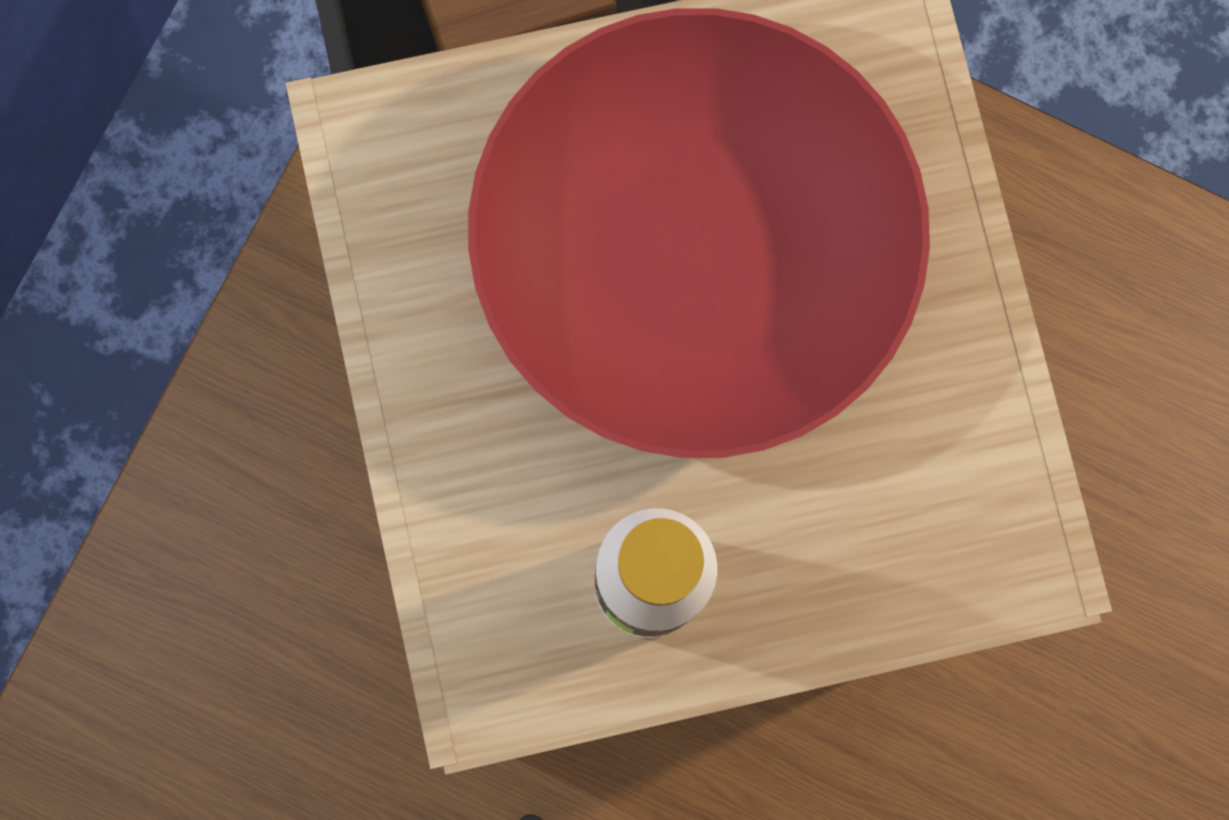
The estimated depth of the bottle at (654,572) from the camera is 67cm.
The estimated depth of the point at (642,643) from the camera is 79cm.
The image puts the point at (316,63) at a depth of 198cm.
How much farther the point at (249,67) is than the point at (299,205) from the camera: 65cm.
From the camera's viewpoint, the closer of the bowl at (698,232) and the point at (1119,430) is the bowl at (698,232).
Depth-wise, of the point at (611,213) and the point at (172,664), the nearer is the point at (611,213).
